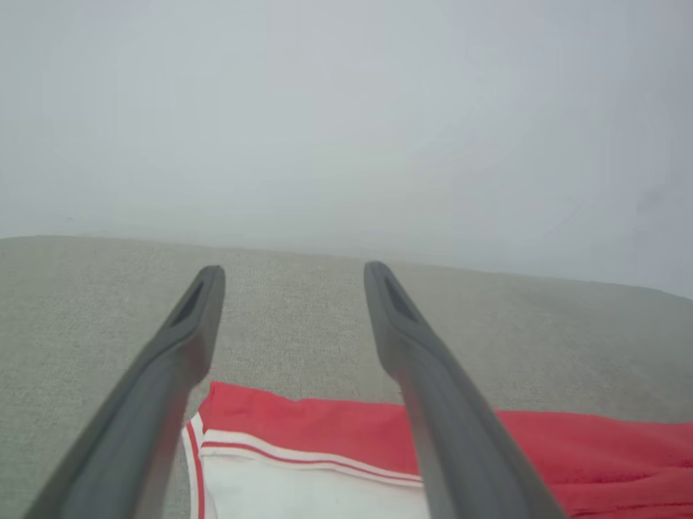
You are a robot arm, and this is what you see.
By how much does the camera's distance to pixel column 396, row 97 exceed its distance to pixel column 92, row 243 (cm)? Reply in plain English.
13.9cm behind.
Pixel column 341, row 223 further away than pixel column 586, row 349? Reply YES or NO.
YES
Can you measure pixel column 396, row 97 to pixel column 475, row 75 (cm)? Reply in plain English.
About 12.8cm, straight-line.
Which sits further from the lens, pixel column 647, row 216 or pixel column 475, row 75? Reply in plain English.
Pixel column 647, row 216 lies farther out.
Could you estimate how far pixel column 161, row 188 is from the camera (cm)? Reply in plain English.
It's about 58.1cm away.
